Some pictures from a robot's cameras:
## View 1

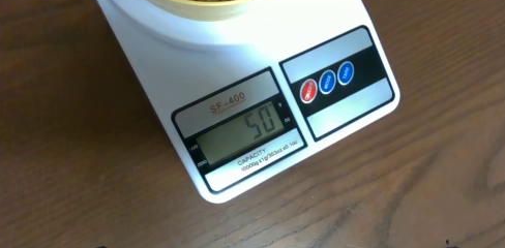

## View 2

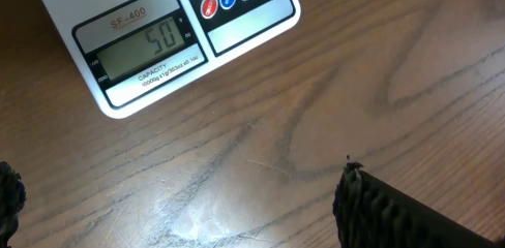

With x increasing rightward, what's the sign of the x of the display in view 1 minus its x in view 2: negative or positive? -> positive
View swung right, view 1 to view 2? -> yes
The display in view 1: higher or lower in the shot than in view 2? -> lower
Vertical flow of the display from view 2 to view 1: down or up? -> down
